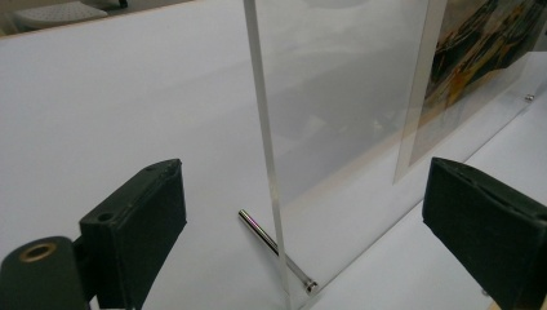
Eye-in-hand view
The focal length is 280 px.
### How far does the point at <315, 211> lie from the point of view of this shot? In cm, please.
about 12 centimeters

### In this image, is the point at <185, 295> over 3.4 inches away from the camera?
yes

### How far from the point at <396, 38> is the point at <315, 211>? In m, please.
about 0.07 meters

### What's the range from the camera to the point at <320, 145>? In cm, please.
about 10 centimeters

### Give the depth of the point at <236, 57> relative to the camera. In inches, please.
about 13 inches

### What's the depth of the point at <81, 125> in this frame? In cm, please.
about 24 centimeters

